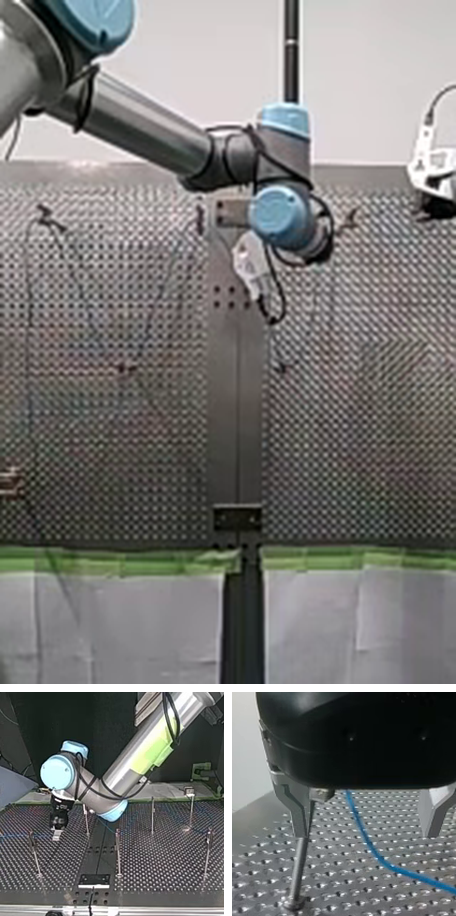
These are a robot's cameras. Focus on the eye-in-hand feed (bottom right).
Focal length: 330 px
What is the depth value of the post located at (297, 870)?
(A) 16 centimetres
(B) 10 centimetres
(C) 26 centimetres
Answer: (C)
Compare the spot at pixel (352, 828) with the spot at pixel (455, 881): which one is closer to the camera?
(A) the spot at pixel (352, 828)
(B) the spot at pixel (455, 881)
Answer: (B)
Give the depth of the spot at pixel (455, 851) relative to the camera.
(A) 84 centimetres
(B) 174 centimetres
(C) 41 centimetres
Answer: (C)
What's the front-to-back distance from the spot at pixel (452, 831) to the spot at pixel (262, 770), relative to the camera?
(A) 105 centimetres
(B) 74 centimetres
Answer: (A)
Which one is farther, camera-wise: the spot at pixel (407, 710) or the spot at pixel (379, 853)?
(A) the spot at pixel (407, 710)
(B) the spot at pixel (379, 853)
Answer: (B)
